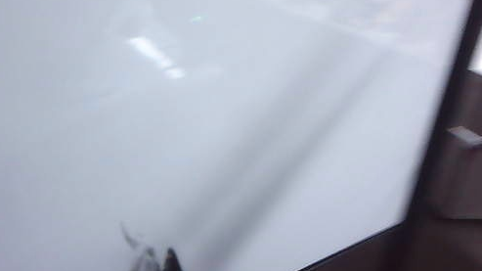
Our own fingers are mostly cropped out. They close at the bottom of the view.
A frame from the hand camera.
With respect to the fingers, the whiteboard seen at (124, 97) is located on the left.
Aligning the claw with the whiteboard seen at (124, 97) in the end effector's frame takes 62 mm left and 121 mm down.
